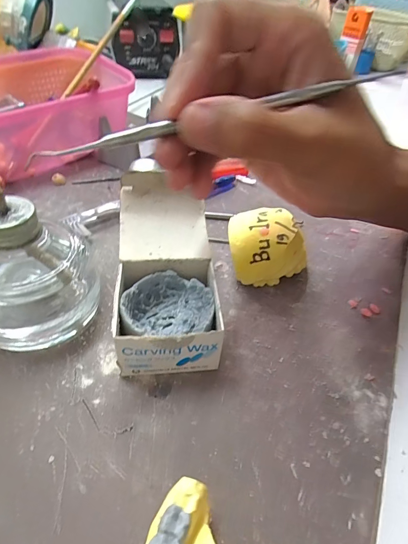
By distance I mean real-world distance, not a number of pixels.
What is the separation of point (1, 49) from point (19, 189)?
0.846ft

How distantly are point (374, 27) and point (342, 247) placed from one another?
2.040ft

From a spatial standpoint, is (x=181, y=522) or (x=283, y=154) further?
(x=283, y=154)

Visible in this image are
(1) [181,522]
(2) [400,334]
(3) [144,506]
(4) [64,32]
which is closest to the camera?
(1) [181,522]

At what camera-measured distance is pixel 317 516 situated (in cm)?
14.0

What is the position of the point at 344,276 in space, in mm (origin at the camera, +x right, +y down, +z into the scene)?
(104, 4, 256)

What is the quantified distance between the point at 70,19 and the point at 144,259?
70.7 cm

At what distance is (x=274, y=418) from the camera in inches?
6.72

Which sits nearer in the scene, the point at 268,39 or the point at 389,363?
the point at 268,39

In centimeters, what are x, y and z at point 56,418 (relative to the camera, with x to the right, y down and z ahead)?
(-7.2, 7.1, 16.2)

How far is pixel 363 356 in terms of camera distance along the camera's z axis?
0.666ft

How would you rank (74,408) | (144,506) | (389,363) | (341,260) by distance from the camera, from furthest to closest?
1. (341,260)
2. (389,363)
3. (74,408)
4. (144,506)

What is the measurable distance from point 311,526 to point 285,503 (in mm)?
13

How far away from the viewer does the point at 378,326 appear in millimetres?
223

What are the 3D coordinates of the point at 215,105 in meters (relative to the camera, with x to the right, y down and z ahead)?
(0.004, -0.063, 0.135)

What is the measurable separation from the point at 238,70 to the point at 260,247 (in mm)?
103

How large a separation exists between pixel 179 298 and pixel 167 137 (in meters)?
0.094

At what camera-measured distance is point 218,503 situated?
14.0cm

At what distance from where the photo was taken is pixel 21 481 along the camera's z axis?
0.140 m

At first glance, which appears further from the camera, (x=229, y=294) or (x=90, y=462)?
(x=229, y=294)

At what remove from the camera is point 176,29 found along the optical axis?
53.7 cm

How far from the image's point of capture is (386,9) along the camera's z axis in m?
0.731

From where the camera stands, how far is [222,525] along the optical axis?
13.5cm
